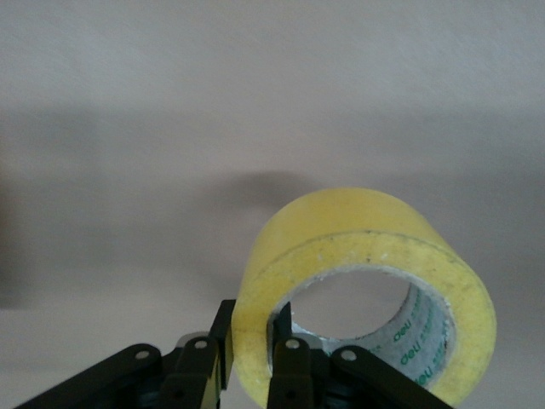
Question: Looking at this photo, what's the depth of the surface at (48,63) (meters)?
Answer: 0.22 meters

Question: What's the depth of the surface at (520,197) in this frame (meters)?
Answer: 0.25 meters

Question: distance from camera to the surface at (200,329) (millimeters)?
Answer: 291 millimeters

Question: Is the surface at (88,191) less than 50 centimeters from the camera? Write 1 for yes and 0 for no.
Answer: 1

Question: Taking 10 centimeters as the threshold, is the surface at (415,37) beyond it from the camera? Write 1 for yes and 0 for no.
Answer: 1

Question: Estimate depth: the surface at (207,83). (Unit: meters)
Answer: 0.22 meters

